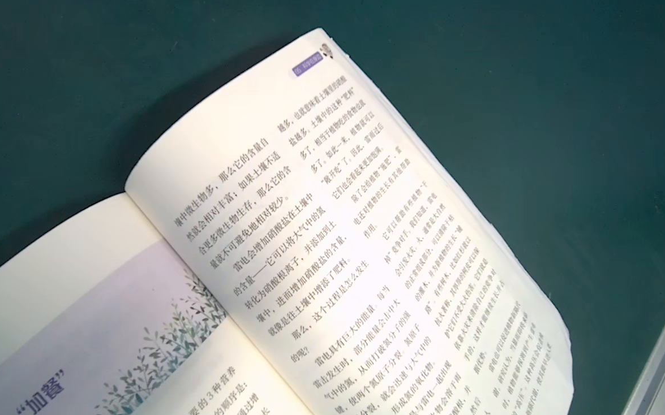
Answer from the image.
**Question:** Which has the larger depth value, the point at column 148, row 257 or the point at column 349, row 111? Use a full sentence.
**Answer:** Between the point at column 148, row 257 and the point at column 349, row 111, the greater distance from the camera belongs to the point at column 349, row 111.

**Question:** Where in the image do you see an open book, and how far from the camera (in mm)?
**Answer:** column 346, row 242, 183 mm

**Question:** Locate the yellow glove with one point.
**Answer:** This image doesn't seem to have a yellow glove in it.

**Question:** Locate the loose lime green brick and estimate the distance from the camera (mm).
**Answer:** I can't tell, because I don't see any loose lime green brick.

**Question:** Depth estimate for the point at column 482, row 293, please. (in mm) Use a full sentence.
**Answer:** Relative to the camera, the point at column 482, row 293 sits at a depth of 221 mm.

